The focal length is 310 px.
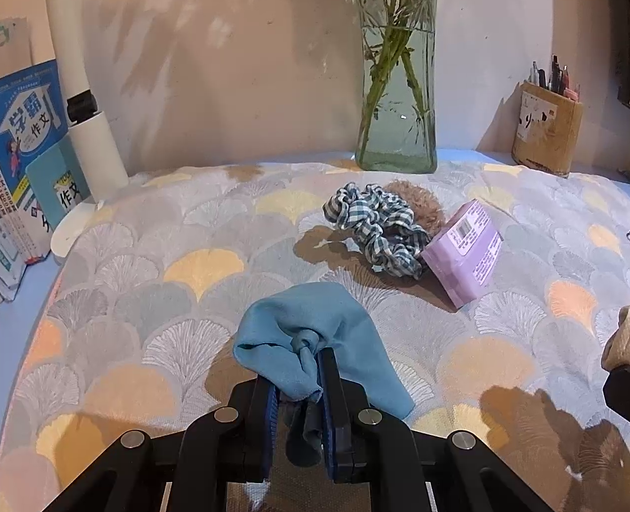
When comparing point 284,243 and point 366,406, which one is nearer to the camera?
point 366,406

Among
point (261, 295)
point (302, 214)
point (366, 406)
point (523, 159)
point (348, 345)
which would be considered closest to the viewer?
point (366, 406)

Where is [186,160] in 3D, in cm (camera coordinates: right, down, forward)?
(-15.9, -12.3, 34.8)

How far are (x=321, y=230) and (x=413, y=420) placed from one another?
0.474ft

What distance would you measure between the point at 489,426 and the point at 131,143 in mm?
438

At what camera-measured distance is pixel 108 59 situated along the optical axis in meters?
0.243

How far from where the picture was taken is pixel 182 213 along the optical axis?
9.71 inches

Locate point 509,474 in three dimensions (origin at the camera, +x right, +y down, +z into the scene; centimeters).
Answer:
(4.8, 5.0, 4.7)

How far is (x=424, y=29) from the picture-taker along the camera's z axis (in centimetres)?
22.7

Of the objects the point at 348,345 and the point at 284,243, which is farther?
the point at 284,243

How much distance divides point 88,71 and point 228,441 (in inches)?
16.22

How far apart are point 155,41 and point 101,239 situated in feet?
0.763

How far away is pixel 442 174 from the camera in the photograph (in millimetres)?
294

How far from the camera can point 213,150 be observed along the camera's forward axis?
34.7 cm

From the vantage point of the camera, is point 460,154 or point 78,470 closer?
point 78,470

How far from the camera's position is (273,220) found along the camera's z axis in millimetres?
235

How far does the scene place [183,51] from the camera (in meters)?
0.263

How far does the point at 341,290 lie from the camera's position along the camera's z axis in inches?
5.58

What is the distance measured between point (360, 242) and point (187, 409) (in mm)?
133

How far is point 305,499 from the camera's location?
0.092 m

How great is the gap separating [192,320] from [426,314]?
0.440 ft

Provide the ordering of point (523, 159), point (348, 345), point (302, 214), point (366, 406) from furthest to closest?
point (523, 159) > point (302, 214) > point (348, 345) > point (366, 406)

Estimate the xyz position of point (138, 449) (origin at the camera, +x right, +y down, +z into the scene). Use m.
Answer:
(-0.043, 0.047, 0.055)
